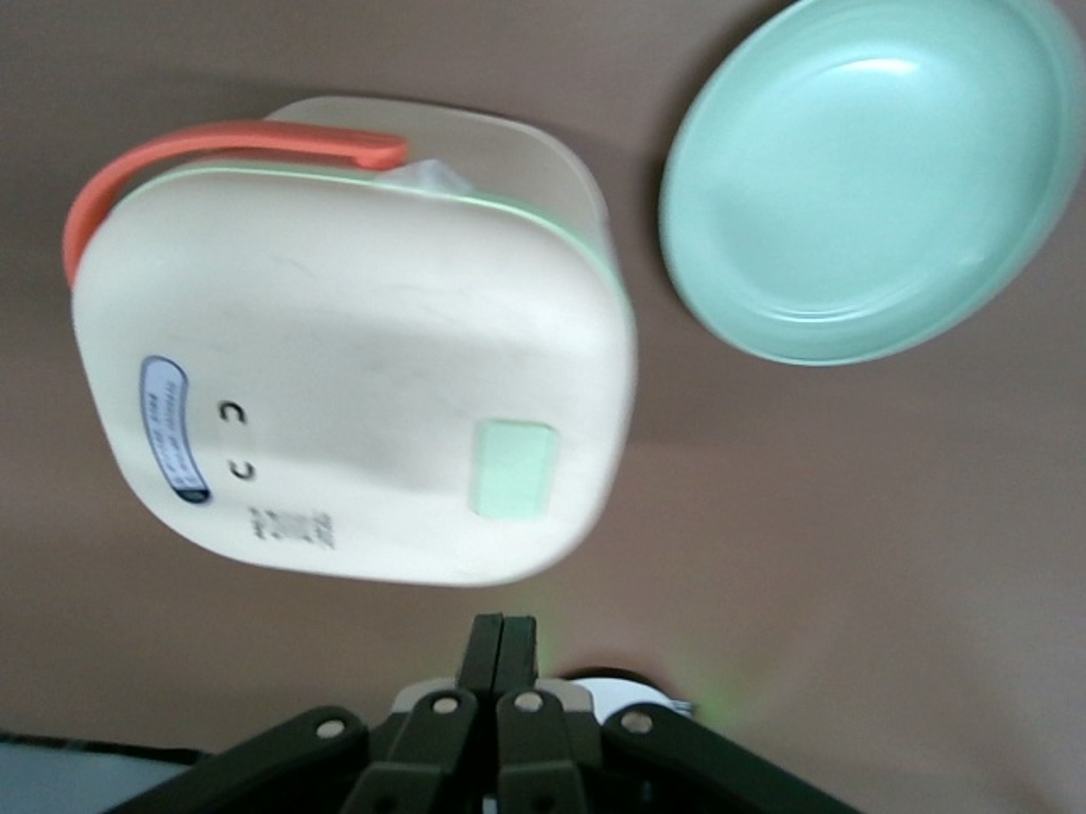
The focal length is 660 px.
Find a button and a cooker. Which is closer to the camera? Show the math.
Button: at (516, 467), depth ~ 22.7 cm
Cooker: at (340, 356), depth ~ 20.1 cm
Depths: 20.1 < 22.7
Answer: cooker
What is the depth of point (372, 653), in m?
0.606
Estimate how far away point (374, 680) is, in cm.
63.2
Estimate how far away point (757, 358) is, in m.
0.414
